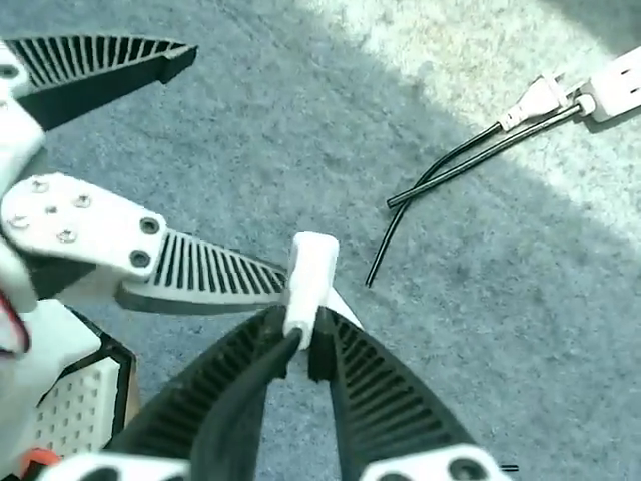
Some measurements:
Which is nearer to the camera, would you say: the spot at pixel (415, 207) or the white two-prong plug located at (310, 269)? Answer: white two-prong plug located at (310, 269)
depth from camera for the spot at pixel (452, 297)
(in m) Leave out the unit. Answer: 0.278
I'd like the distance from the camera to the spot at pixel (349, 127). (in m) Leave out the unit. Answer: 0.279
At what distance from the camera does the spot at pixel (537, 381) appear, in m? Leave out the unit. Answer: 0.278
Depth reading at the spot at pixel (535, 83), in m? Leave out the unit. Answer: 0.269
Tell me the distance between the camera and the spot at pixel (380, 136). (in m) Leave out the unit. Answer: 0.278
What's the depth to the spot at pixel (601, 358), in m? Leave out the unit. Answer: 0.277
